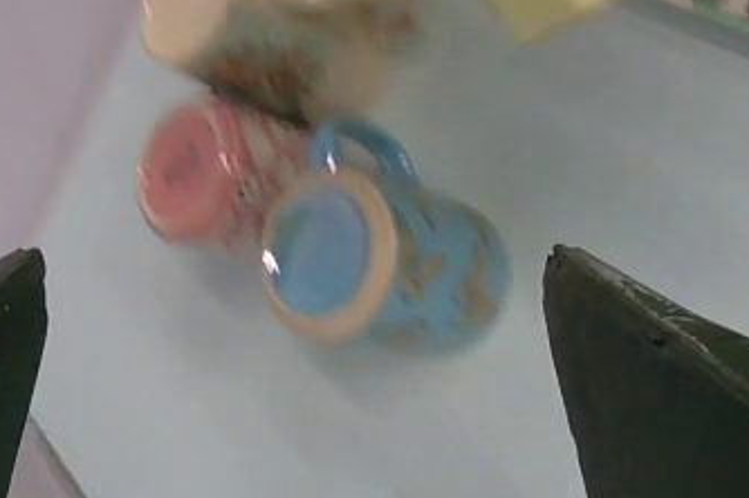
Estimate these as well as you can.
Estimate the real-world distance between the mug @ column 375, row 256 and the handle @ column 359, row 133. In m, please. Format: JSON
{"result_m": 0.113}
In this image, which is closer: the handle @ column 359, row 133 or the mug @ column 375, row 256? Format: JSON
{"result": "mug"}
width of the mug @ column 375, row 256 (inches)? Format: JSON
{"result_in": 5.1}
